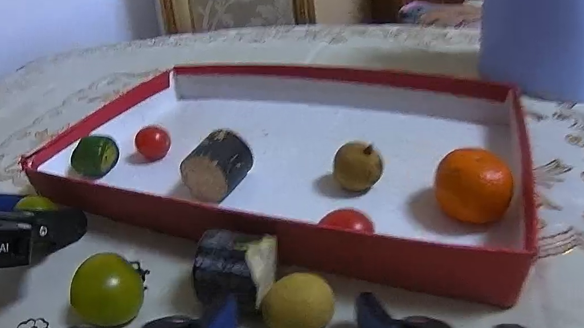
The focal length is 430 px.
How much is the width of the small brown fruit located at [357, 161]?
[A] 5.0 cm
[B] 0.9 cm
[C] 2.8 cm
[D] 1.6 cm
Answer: [C] 2.8 cm
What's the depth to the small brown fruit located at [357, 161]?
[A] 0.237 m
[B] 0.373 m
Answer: [A] 0.237 m
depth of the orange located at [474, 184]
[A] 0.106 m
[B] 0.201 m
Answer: [B] 0.201 m
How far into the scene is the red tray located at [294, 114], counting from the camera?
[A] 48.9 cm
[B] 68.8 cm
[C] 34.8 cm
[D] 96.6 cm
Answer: [C] 34.8 cm
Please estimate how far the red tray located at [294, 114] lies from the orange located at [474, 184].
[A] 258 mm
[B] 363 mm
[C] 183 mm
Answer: [C] 183 mm
